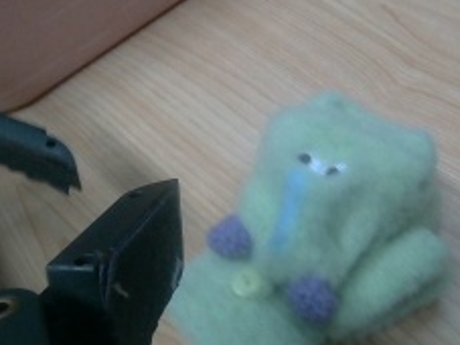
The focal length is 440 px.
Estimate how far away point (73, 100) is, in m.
0.27
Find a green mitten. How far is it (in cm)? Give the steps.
Location: (319, 264)
Edge pixels: (176, 325), (435, 153)
Span in pixels = sqrt((435 - 176)^2 + (325 - 153)^2) = 311 px
Physical span ≈ 10.8 cm
Depth = focal length * physical span / span in pixels = 440 * 10.8 / 311 = 15.3 cm
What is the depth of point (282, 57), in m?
0.26
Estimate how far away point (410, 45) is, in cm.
25.3
